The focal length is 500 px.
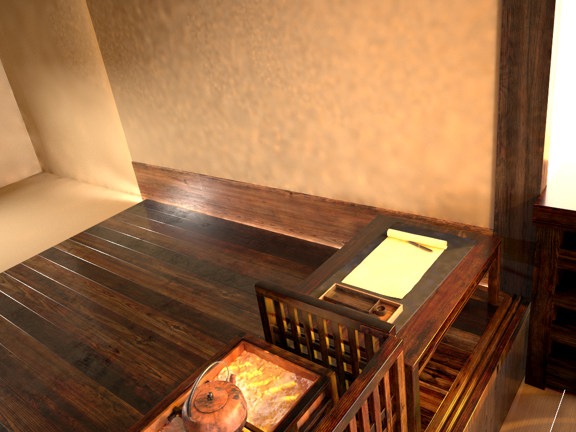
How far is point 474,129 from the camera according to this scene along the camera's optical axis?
7.04 feet

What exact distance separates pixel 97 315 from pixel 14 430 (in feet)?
2.39

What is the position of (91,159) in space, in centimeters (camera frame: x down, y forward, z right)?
(-38, 448, -176)

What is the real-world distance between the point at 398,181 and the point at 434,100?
1.51 feet

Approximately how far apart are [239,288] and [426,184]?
1.12 meters

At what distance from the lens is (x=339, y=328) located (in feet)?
5.42

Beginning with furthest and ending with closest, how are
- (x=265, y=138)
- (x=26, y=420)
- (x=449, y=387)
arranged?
(x=265, y=138) > (x=26, y=420) > (x=449, y=387)

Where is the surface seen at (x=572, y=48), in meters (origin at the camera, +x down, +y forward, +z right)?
(-0.69, 2.27, 1.29)

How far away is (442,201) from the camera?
2389 mm

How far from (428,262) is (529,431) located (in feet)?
2.92

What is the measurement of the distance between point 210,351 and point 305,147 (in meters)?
1.20

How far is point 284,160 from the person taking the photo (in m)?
2.93

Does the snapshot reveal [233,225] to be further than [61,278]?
Yes

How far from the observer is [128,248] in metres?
3.31

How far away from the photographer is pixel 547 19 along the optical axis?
1.80 meters

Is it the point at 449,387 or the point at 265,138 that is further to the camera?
the point at 265,138

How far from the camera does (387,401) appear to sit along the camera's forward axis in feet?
4.83

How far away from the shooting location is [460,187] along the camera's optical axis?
230 cm

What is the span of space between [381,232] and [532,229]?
650 millimetres

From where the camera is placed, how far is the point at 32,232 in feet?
12.7

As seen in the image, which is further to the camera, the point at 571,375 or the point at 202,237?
the point at 202,237

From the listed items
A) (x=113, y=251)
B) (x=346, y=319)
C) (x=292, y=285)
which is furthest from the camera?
(x=113, y=251)

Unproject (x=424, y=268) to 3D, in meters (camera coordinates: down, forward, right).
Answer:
(0.27, 2.04, 0.56)
